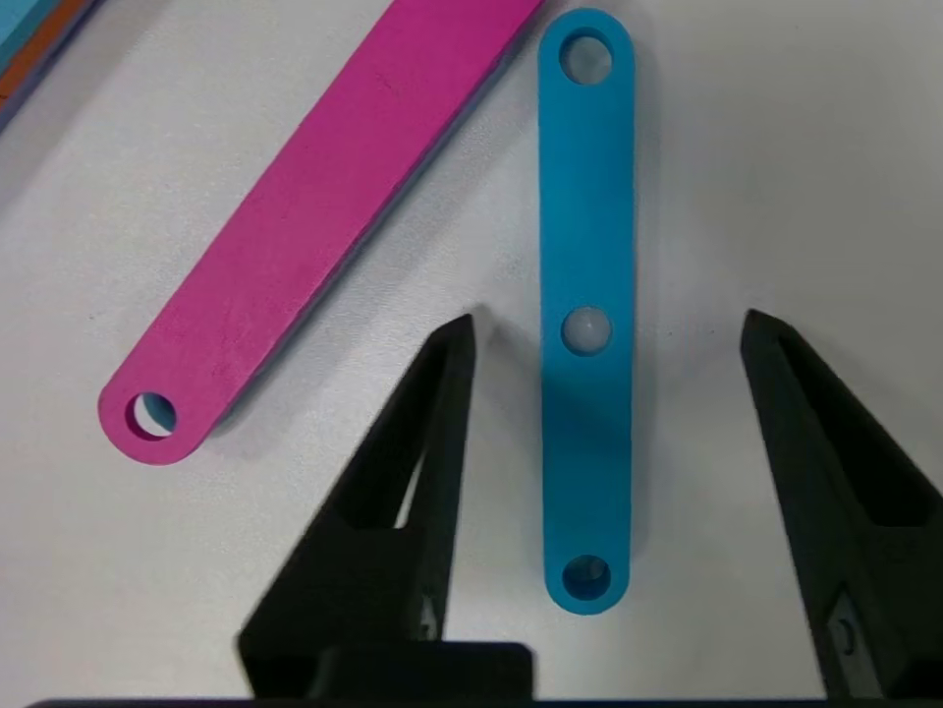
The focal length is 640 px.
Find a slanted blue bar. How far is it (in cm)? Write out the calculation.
Location: (585, 295)
Edges: (540, 312), (635, 312)
Apparent size = 635 − 540 = 95 px
Physical size ≈ 1.8 cm
Distance = focal length × physical size / apparent size = 640 × 1.8 / 95 = 12.1 cm
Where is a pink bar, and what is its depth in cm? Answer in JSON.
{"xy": [318, 226], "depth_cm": 11.6}
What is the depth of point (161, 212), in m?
0.127
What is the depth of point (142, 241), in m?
0.127
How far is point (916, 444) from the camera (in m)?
0.138
